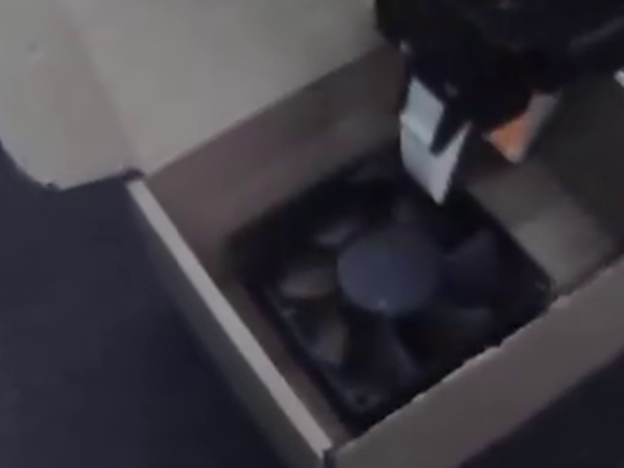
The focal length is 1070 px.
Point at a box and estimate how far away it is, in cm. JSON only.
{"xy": [147, 0], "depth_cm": 37.8}
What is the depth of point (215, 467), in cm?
40.8
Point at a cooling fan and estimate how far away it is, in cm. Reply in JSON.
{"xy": [383, 283], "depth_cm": 41.0}
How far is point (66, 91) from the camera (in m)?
0.337
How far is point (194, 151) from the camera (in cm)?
38.1
